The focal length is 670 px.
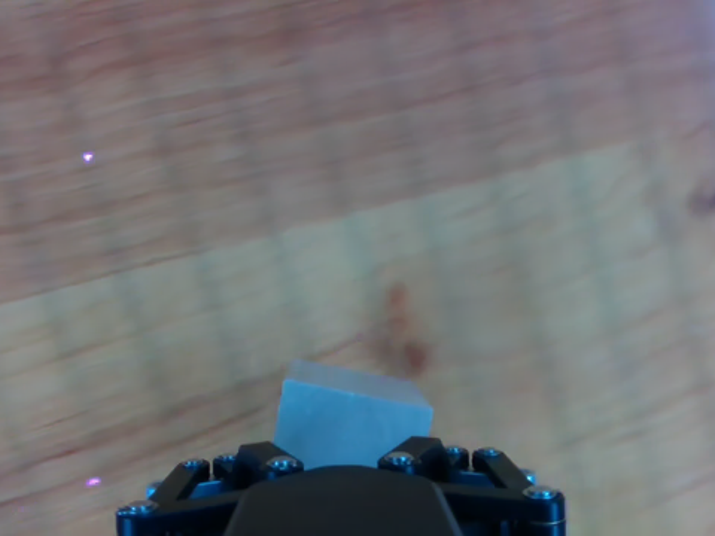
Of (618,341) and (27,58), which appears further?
(618,341)

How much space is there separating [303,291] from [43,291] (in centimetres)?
13.1

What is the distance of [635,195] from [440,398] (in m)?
0.146

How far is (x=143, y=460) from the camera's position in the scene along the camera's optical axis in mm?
348

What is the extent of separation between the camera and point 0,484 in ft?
1.130

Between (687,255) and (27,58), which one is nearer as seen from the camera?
(27,58)

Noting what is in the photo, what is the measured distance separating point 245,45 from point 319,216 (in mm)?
92

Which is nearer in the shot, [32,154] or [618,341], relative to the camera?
[32,154]

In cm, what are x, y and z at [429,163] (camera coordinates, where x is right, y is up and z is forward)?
(3.7, 5.4, 34.5)

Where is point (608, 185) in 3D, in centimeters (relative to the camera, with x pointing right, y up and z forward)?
(12.9, 4.3, 35.1)

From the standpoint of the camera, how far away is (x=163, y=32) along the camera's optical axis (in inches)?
13.12

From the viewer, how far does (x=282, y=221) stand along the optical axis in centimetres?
34.3

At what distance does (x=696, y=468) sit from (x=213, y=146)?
306 mm

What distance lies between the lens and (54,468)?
13.60 inches

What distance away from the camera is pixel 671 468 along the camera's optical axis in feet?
1.192

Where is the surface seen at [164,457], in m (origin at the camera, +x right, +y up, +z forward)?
(-0.100, -0.099, 0.348)

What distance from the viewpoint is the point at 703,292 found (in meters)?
0.358

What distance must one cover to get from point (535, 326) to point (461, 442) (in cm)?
7.3

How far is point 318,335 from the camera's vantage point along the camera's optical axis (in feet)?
1.143

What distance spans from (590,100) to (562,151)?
29 mm

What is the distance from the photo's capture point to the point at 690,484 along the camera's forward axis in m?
0.364
